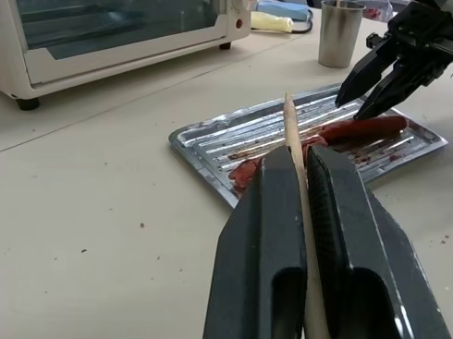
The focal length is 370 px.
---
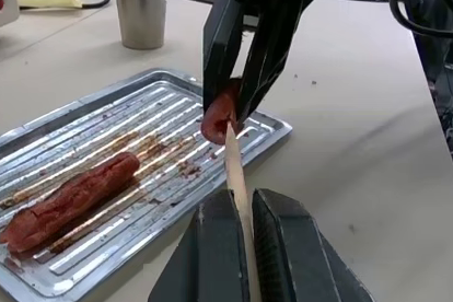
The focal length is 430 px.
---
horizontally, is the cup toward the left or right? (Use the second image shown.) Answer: Left
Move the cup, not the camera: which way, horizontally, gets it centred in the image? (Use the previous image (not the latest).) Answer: Left
